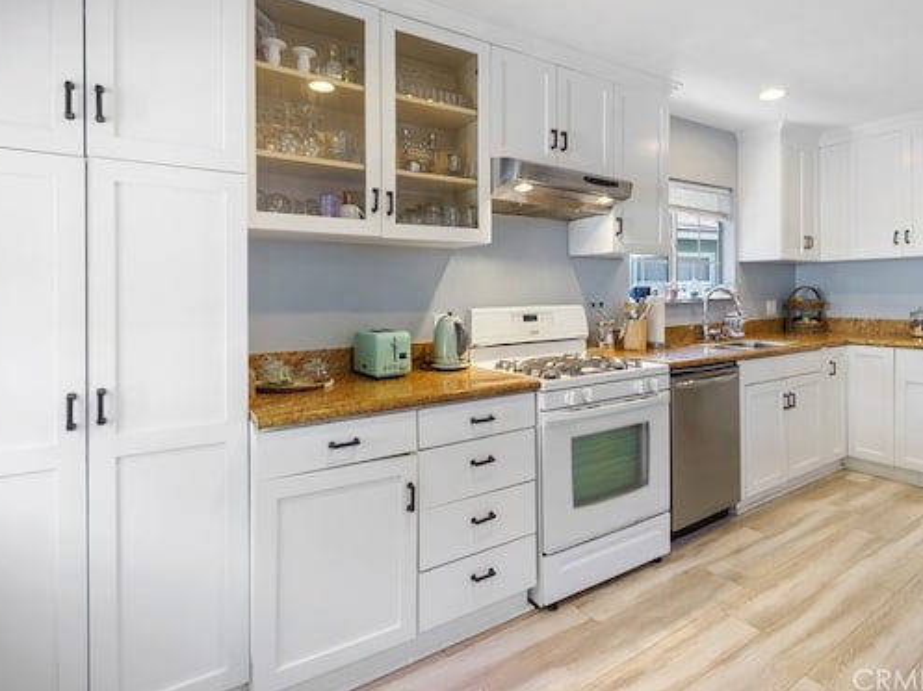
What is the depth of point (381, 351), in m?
2.254
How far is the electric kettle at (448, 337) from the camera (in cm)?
243.8
